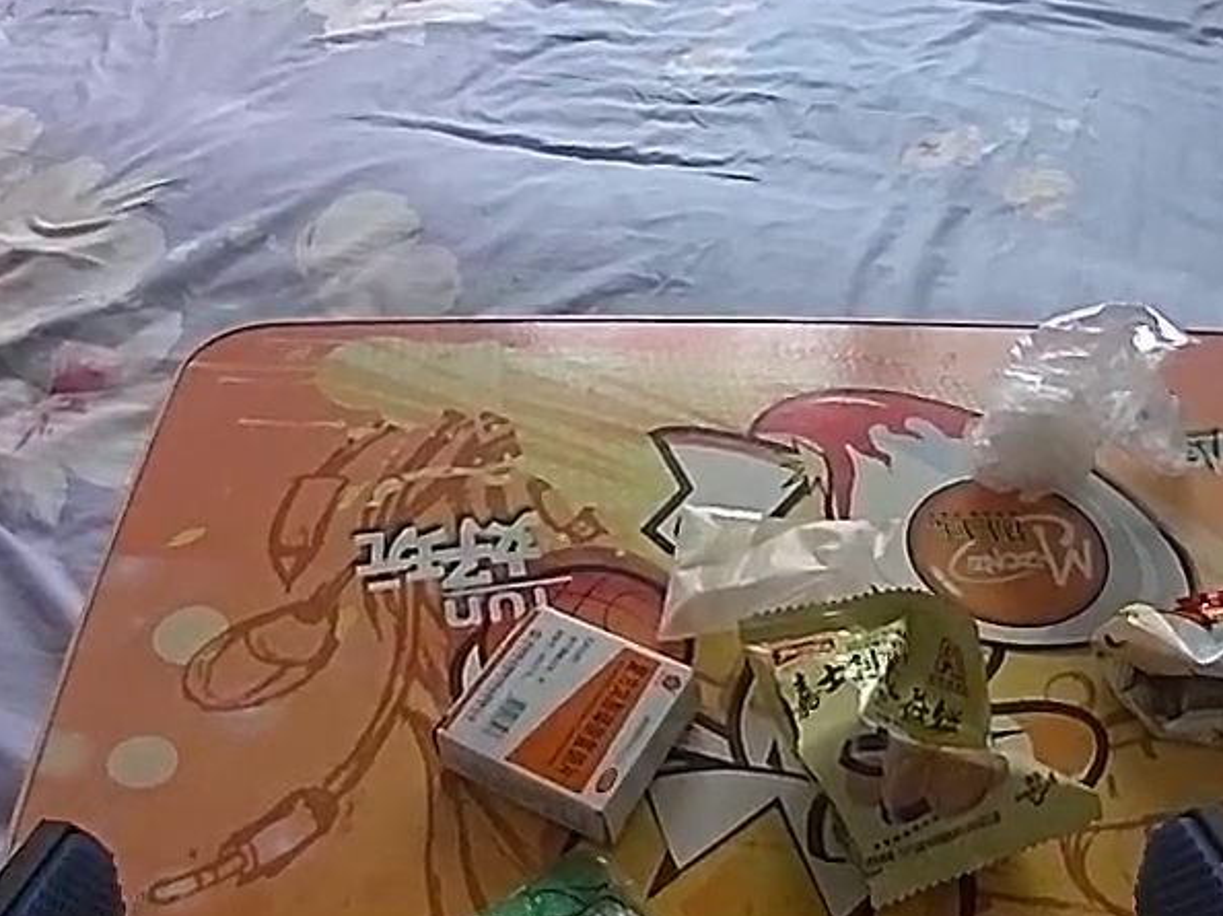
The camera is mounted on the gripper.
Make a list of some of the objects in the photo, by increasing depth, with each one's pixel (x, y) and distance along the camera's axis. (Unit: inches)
gold snack wrapper: [882, 698], 11.3 in
white orange box: [571, 721], 12.3 in
crumpled white paper: [727, 567], 13.9 in
clear plastic bag: [1079, 388], 14.6 in

